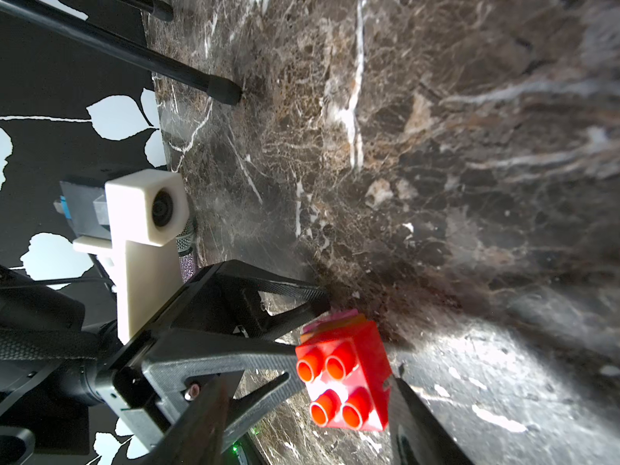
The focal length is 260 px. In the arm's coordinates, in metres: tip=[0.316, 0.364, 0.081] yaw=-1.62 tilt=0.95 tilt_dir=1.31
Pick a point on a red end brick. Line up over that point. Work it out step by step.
Red end brick: pixel (341, 382)
Where the gripper would land: (341, 365)
Error right in the picture ≈ 0.001 m
Error up in the picture ≈ -0.007 m
Picture right, in the arm's axes = (cos(yaw), sin(yaw)) = (cos(-1.62), sin(-1.62)) = (-0.049, -0.999)
Picture up, in the arm's axes = (-sin(yaw), cos(yaw)) = (0.999, -0.049)
Move = error right × picture right + error up × picture up = 0.001 × (-0.049, -0.999) + (-0.007) × (0.999, -0.049) = (-0.007, -0.001) m
Target = tip + move = (0.316, 0.364) + (-0.007, -0.001) = (0.309, 0.363) m
Length of the move = √((-0.007)² + (-0.001)²) = 0.007 m
Lined up already (within 0.02 m)? 0.007 < 0.02, so yes
